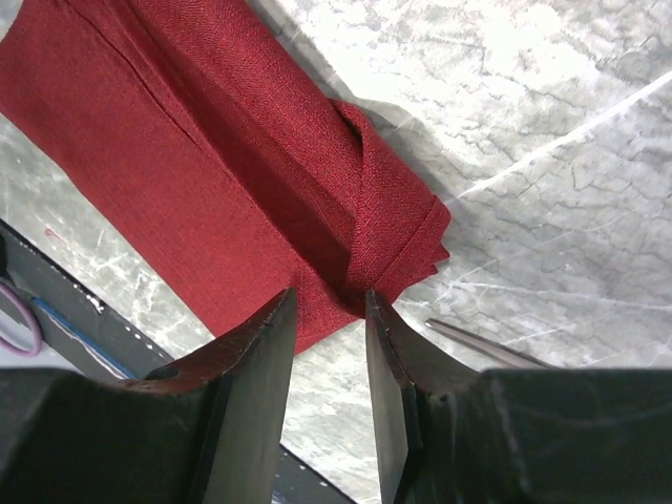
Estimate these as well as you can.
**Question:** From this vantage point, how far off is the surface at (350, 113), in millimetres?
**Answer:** 174 mm

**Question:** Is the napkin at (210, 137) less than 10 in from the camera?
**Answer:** yes

